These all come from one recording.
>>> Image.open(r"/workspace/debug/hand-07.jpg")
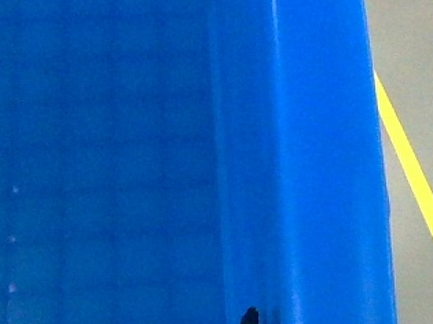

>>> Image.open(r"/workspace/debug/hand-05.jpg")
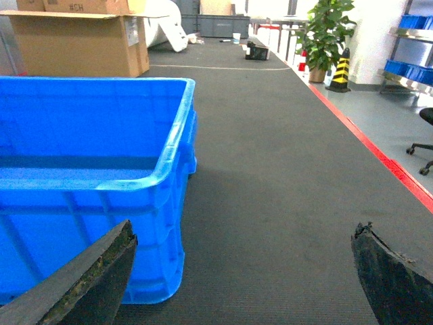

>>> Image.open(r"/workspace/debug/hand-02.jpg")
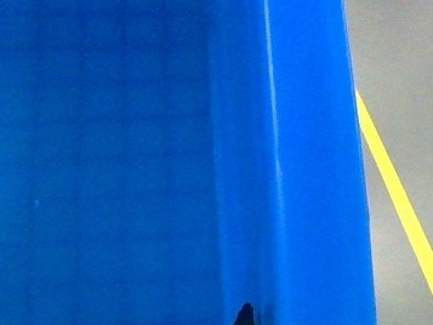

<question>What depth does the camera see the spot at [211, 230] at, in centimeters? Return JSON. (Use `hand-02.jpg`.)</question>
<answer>{"value_cm": 23.4}</answer>
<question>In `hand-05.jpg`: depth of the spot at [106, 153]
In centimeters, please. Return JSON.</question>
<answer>{"value_cm": 54.7}</answer>
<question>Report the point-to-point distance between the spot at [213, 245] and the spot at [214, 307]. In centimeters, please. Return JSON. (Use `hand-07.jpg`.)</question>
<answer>{"value_cm": 2.6}</answer>
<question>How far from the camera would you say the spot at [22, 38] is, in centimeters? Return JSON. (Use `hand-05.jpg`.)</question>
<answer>{"value_cm": 107.1}</answer>
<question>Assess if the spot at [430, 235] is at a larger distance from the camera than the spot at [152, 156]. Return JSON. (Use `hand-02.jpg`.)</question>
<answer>{"value": true}</answer>
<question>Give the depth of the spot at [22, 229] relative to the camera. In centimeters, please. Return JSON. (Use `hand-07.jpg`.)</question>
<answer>{"value_cm": 23.4}</answer>
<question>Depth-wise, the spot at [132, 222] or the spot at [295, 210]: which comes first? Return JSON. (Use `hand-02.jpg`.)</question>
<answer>{"value": "spot at [295, 210]"}</answer>
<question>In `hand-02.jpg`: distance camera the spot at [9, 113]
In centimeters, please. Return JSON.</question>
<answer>{"value_cm": 25.6}</answer>
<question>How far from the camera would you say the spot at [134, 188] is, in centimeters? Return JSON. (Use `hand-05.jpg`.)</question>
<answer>{"value_cm": 20.6}</answer>
